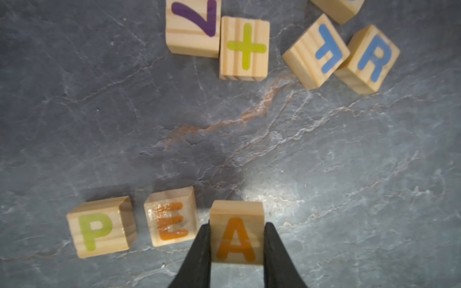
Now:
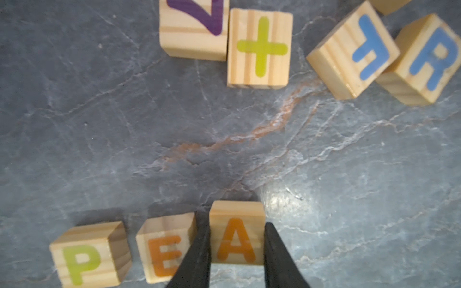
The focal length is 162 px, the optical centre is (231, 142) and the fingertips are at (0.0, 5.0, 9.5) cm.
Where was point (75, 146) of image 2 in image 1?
[88, 129]
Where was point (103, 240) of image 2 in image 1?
[115, 208]
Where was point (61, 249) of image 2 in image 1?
[77, 217]
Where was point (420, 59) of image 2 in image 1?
[365, 58]
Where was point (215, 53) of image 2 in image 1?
[210, 50]
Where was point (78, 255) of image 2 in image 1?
[92, 223]
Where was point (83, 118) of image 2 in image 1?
[95, 105]
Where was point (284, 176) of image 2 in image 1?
[267, 153]
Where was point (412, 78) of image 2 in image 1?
[360, 72]
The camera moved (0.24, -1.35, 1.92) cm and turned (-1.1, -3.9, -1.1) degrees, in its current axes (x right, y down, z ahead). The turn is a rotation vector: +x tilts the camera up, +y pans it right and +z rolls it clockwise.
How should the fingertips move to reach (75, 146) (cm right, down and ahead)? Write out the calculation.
In image 1: (88, 129)
Lens distortion: small
With the camera's turn undone = (88, 129) rotated by (1.1, 3.9, 1.1) degrees = (107, 124)
Parallax in x = 107 - 75 = 32 px
Pixels from centre = 107 - 231 = -124 px
Depth = (focal length · move right - pixels from centre · move ahead) / parallax = (162 · 0.24 - (-124) · 1.92) / 32 = (38.88 - (-238.08)) / 32 = 276.96 / 32 = 8.7 cm
Right of the camera = (x - centre x) · depth / focal length = (75 - 231) · 8.7 / 162 = -8.4 cm
Down from the camera = (y - centre y) · depth / focal length = (146 - 142) · 8.7 / 162 = 0.2 cm
From the fingertips = (right, down, depth) - fingertips = (-8.4, 0.2, 8.7) - (0.0, 5.0, 9.5) = (-8.4, -4.8, -0.8) cm
Between the fingers? no
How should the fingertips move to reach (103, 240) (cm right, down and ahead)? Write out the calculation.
In image 1: (115, 208)
Lens distortion: small
With the camera's turn undone = (115, 208) rotated by (1.1, 3.9, 1.1) degrees = (131, 200)
Parallax in y = 200 - 240 = -40 px
Pixels from centre = 200 - 142 = 58 px
Depth = (focal length · move down - pixels from centre · move ahead) / parallax = (162 · (-1.35) - 58 · 1.92) / (-40) = (-218.7 - 111.36) / (-40) = -330.06 / (-40) = 8.3 cm
Right of the camera ≈ -6.6 cm
Down from the camera ≈ 4.7 cm
From the fingertips = (right, down, depth) - fingertips = (-6.6, 4.7, 8.3) - (0.0, 5.0, 9.5) = (-6.6, -0.3, -1.2) cm
Between the fingers? no
